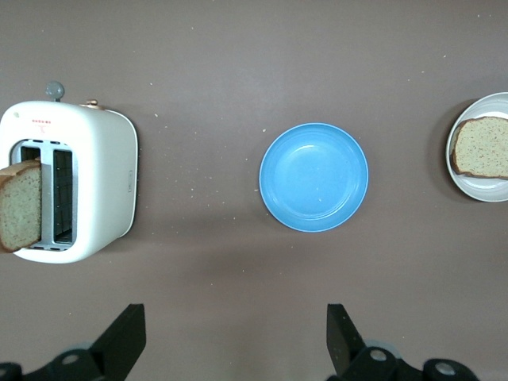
(1) i need the depth for the bread slice @ 20,178
Answer in centimetres. Leave out the unit.
Solution: 37.2
(2) Report the distance the toaster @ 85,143 lies ahead of the fingertips along the gripper's heading. Answer in centimetres. Leave out the unit.
Solution: 24.9
(3) Is the bread slice @ 20,178 to the gripper's left or to its right?
Solution: left
